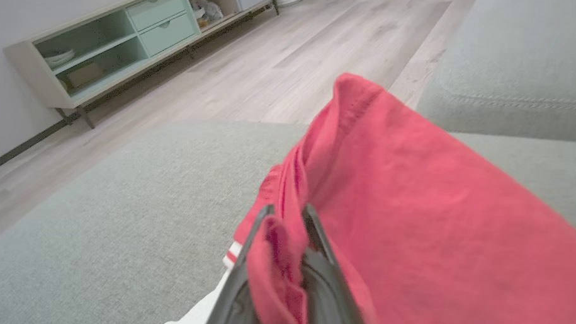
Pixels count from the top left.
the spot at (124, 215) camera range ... 29.2cm.
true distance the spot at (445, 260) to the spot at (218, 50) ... 245.1cm.
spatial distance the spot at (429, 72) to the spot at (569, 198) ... 114.0cm.
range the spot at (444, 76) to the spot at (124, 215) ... 44.4cm.
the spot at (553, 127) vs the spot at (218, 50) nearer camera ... The spot at (553, 127).
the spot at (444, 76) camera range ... 45.0cm.
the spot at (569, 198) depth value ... 18.0cm.
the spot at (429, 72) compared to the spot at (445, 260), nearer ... The spot at (445, 260).
